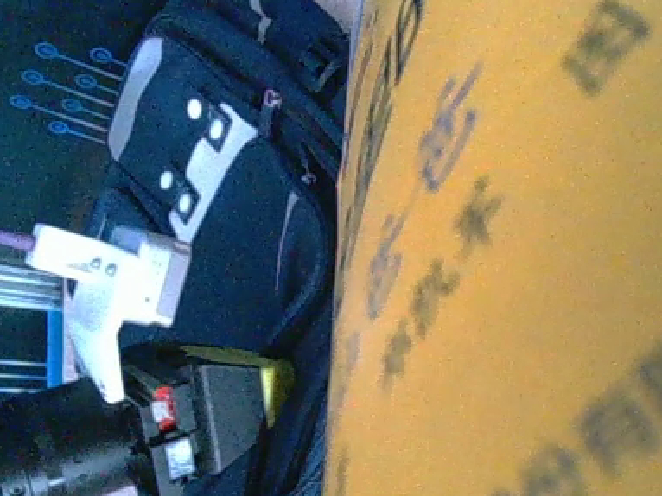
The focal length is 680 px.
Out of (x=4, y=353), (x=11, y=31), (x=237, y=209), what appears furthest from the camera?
(x=4, y=353)

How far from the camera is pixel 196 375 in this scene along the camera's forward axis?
32.5 centimetres

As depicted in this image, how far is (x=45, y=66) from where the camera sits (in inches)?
24.64

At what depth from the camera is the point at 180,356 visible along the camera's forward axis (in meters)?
0.341

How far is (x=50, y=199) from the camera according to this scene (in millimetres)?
801

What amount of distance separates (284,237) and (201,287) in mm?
102

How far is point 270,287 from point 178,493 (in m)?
0.128

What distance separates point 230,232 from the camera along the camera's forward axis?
1.435 ft

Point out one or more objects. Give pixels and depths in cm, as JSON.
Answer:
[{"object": "bag", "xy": [210, 190], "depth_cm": 47.6}]

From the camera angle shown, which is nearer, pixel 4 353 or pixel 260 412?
pixel 260 412

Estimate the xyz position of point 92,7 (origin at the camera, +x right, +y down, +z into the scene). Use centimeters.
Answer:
(-18.8, -18.9, 57.5)

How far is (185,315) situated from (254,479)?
13.3 cm

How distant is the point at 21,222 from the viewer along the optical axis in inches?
32.82

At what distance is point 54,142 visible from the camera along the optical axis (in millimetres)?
714

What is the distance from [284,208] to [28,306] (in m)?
0.675

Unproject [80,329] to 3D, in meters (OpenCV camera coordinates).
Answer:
(-0.111, 0.037, 0.309)

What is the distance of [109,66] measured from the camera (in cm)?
63.2

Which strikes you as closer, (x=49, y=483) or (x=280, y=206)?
(x=49, y=483)
